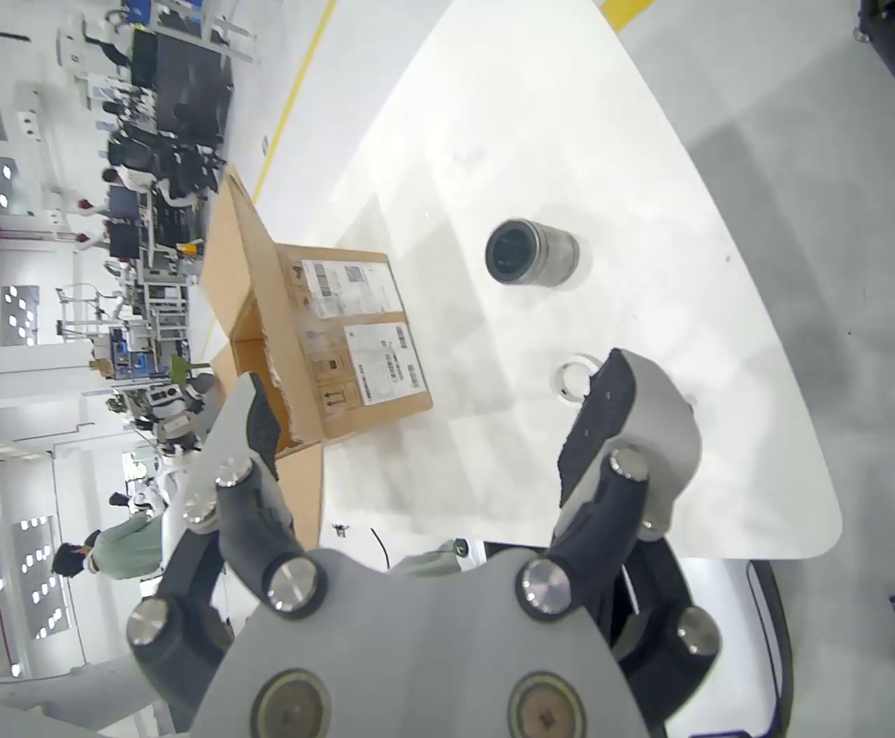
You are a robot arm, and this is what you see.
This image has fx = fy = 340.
Q1. Could a parallel gripper set to 90 mm close around the dark metal cylinder? Return JSON.
A1. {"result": true}

Q2. The dark metal cylinder — depth? Measure in mm. Return JSON.
A2. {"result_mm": 246}

